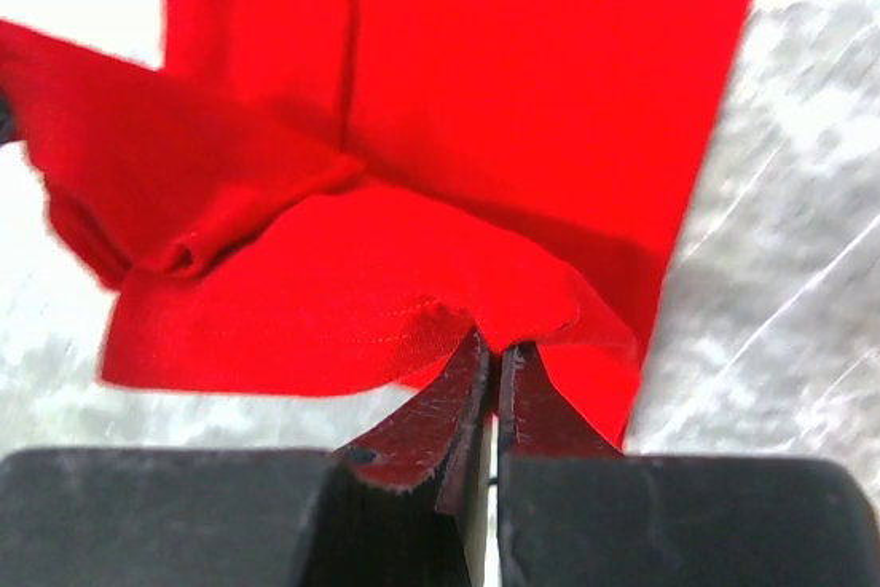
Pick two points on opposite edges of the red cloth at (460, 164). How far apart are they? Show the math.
Real size ~ 19.6 cm
Edges: (35, 164), (699, 164)
Apparent size = 699 - 35 = 664 px
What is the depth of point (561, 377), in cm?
23.0
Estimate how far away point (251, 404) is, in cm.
28.9
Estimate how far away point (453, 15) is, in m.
0.225
